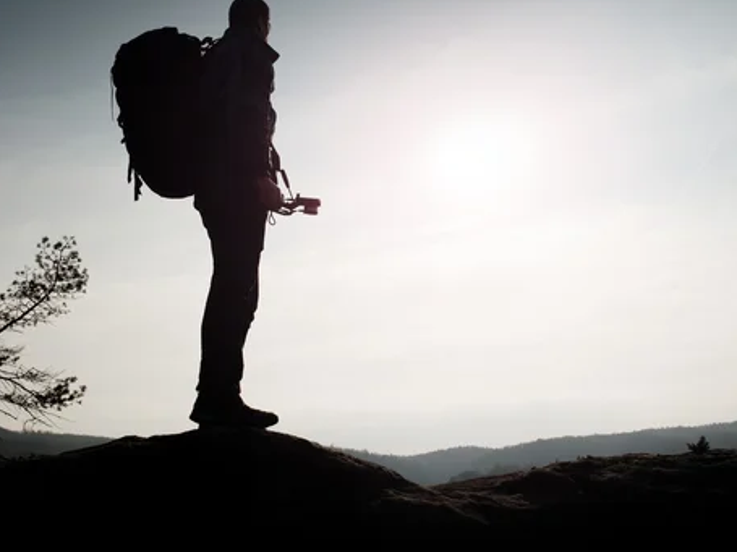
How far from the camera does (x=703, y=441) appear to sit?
6.11 m

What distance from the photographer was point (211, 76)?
5.24 meters

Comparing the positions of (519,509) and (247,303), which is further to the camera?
(247,303)

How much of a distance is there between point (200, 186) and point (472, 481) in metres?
3.84

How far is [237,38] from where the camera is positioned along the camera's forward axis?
5.32 metres

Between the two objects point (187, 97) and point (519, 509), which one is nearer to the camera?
point (519, 509)

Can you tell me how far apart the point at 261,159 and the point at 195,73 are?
0.96 m

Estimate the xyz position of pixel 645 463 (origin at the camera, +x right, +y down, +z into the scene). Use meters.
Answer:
(2.33, 1.59, 5.36)

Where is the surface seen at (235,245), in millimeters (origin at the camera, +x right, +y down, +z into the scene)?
(-1178, -273, 5361)

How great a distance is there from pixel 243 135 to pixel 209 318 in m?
1.62

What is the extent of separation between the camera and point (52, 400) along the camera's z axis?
19609mm

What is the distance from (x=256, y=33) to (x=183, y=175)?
57.5 inches

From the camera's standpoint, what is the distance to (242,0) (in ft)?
18.3

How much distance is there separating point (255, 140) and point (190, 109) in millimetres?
639

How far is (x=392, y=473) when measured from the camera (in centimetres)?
502

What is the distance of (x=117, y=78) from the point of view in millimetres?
5174

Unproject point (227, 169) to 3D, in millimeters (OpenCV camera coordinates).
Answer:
(-1241, -940, 5322)

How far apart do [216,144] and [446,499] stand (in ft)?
11.6

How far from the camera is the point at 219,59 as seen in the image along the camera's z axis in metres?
5.25

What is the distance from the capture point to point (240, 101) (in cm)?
520

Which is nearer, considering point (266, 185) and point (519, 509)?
point (519, 509)
